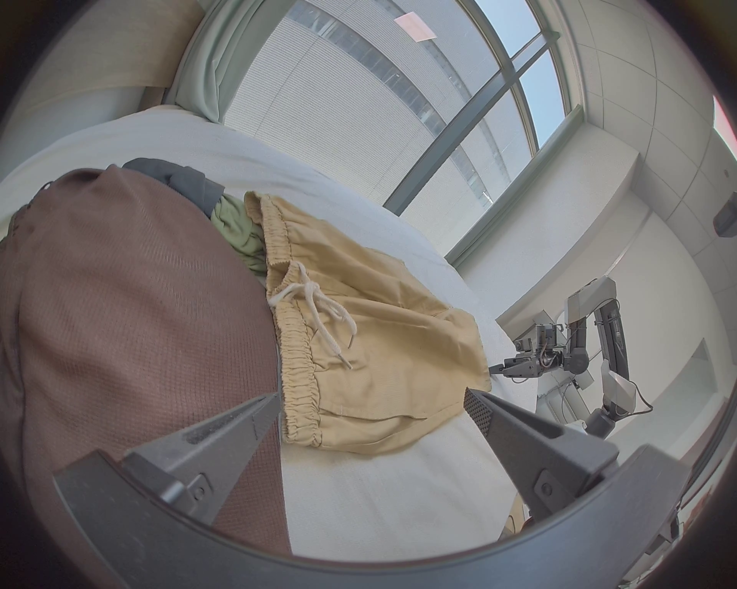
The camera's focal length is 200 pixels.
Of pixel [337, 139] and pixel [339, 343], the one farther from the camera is pixel [337, 139].
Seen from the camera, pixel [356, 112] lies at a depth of 88.7cm.
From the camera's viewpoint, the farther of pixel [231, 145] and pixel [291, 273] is pixel [231, 145].
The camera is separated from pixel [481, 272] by 193.4cm.
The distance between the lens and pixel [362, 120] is 93.5cm.
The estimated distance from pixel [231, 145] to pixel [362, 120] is 85.0cm.
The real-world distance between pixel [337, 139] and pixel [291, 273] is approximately 119.6cm.
